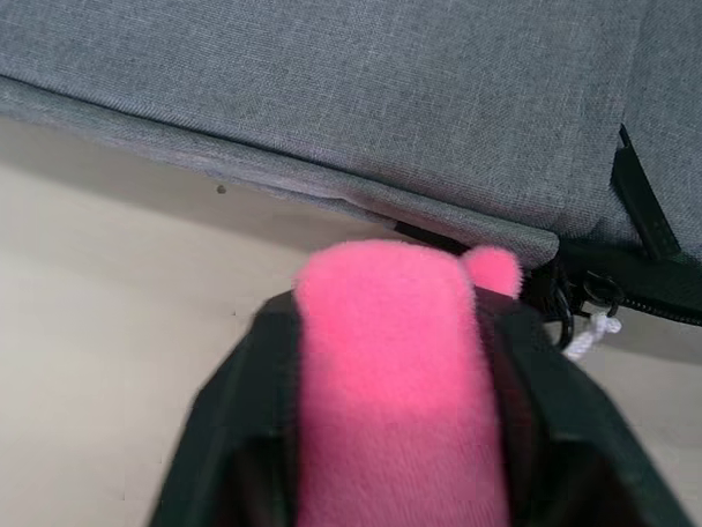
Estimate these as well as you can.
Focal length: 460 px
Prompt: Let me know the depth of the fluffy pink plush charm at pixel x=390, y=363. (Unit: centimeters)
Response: approximately 7.4 centimeters

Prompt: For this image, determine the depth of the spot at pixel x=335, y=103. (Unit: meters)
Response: approximately 0.108 meters

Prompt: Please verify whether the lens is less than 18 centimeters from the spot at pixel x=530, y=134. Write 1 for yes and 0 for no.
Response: 1

